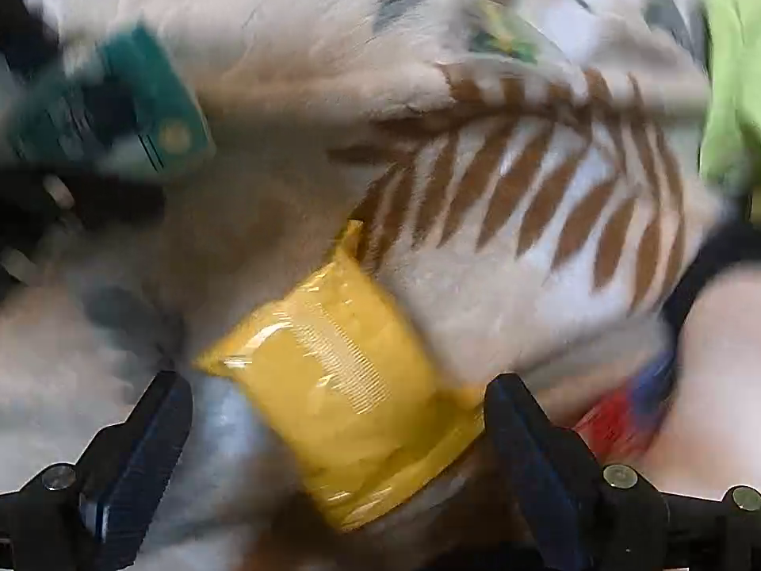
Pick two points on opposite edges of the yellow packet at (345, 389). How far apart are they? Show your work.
Actual size: about 4.8 cm
Edges: (283, 441), (416, 332)
Size in pixels = sqrt((416 - 283)^2 + (441 - 332)^2) = 172 px
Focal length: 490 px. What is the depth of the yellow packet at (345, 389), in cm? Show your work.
Depth = focal length * actual size / size in pixels = 490 * 4.8 / 172 = 13.7 cm
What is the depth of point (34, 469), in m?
0.138
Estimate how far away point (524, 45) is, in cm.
14.6
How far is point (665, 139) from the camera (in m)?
0.185
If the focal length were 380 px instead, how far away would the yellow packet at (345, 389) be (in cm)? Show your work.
Depth = focal length * actual size / size in pixels = 380 * 4.8 / 172 = 10.6 cm
